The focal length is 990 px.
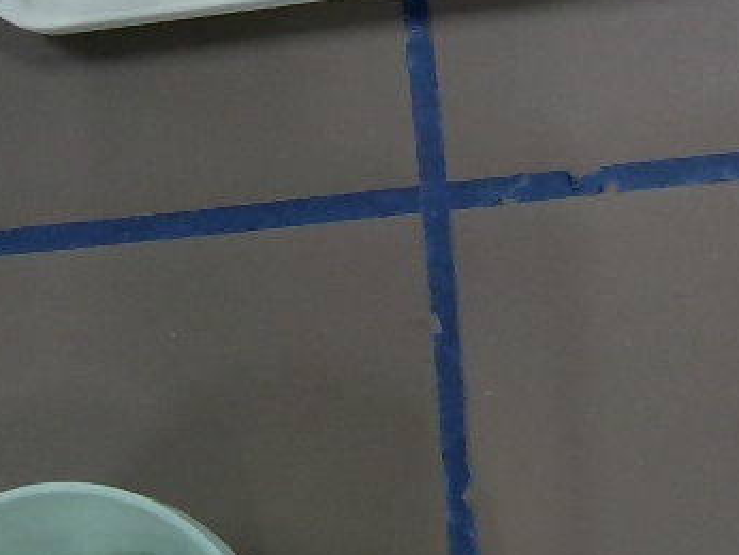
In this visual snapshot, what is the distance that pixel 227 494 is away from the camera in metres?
0.351

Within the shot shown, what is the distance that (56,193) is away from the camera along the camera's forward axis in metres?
0.378

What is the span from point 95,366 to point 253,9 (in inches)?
5.66

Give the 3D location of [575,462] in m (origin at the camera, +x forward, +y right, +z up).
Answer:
(0.329, 0.069, -0.062)

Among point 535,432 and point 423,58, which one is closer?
point 535,432

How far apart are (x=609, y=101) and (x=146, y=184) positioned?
17.1cm

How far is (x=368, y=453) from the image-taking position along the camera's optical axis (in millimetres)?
343

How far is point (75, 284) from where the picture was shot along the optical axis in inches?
14.64

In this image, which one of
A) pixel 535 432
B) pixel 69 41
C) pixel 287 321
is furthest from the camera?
pixel 69 41

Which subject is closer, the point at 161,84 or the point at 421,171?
the point at 421,171

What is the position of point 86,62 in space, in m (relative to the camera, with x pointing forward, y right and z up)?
(0.382, -0.107, 0.082)

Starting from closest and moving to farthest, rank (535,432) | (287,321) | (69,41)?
1. (535,432)
2. (287,321)
3. (69,41)

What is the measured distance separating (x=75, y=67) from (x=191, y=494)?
166 millimetres

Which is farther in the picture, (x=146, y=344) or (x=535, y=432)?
(x=146, y=344)

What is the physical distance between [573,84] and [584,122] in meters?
0.014

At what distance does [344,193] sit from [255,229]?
0.035m

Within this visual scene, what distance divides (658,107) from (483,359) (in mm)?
107

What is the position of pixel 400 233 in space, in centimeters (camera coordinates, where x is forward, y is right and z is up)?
(35.0, 1.1, 1.6)

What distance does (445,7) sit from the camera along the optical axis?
1.171ft

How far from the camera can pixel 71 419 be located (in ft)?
1.200

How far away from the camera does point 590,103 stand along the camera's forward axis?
1.123ft

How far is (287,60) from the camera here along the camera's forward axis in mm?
366

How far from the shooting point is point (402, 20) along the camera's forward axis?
36.0 centimetres
